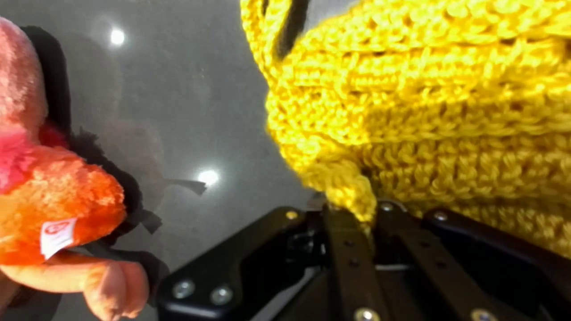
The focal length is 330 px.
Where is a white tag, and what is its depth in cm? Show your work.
Pixel: (57, 236)
Edges: (40, 241), (73, 237)
Apparent size = √((73 − 40)² + (241 − 237)²) = 33 px
Real size ≈ 1.9 cm
Distance = focal length × real size ÷ apparent size = 330 × 1.9 ÷ 33 = 19.0 cm
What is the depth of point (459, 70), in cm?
12.1
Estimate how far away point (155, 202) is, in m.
0.225
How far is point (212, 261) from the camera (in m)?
0.095
